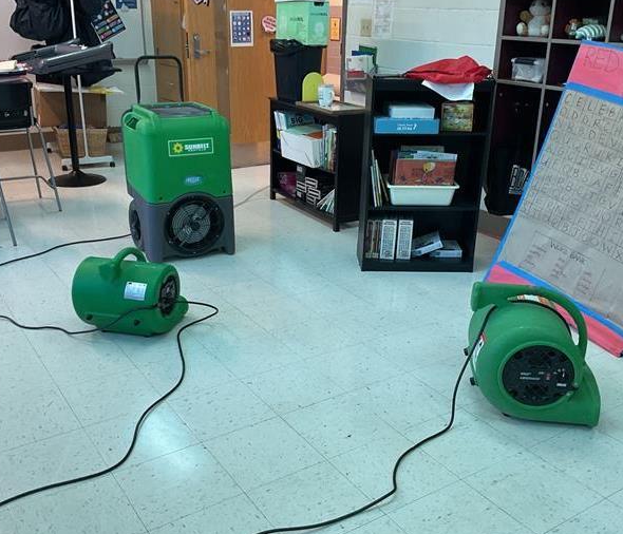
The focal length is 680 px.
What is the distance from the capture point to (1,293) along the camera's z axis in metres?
3.43

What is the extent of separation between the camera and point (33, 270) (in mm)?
3723

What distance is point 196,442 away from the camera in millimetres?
2290

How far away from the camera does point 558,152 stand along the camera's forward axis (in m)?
3.45

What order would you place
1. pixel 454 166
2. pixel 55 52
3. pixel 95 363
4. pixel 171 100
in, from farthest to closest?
1. pixel 171 100
2. pixel 55 52
3. pixel 454 166
4. pixel 95 363

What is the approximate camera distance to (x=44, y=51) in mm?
4784

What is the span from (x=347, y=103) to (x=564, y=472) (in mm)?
3041

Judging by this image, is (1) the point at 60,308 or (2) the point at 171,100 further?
(2) the point at 171,100

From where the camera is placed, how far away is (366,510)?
1.99m

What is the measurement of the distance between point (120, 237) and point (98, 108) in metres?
2.44

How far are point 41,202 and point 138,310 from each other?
249 centimetres

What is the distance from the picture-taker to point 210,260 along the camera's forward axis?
155 inches

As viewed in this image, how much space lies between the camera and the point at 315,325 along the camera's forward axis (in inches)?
123

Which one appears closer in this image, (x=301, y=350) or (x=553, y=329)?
(x=553, y=329)

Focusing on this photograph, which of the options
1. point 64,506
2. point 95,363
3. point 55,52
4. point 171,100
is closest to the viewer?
point 64,506

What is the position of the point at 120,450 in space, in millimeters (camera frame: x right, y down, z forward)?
(-625, 601, 2246)

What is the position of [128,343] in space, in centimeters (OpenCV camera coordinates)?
(-79, 33, 295)

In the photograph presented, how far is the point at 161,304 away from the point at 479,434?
4.65ft

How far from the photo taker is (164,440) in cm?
230

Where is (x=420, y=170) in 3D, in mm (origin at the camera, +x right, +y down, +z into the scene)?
(580, -512, 3628)

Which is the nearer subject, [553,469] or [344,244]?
[553,469]

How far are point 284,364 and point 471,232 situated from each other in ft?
5.14

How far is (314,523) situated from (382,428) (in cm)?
52
